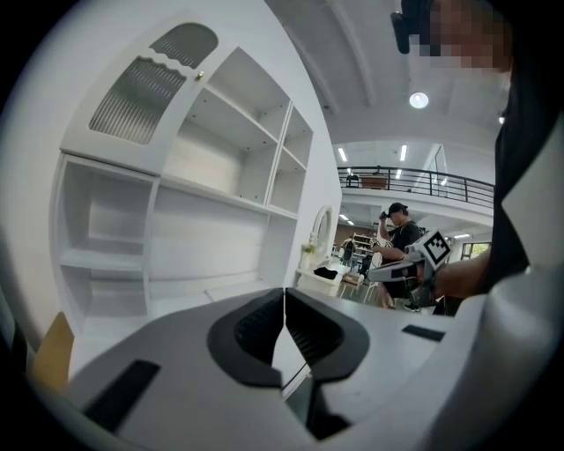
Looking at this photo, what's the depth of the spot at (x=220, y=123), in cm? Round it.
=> The camera is 46cm from the spot at (x=220, y=123).
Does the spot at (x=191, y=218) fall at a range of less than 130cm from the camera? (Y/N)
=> Y
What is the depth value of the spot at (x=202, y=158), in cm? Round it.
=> About 53cm from the camera.
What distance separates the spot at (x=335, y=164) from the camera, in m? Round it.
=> It's 1.98m away.
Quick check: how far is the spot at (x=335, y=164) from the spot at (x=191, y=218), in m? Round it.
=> It's about 2.15m.
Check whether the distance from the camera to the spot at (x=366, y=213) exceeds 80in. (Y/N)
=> Y
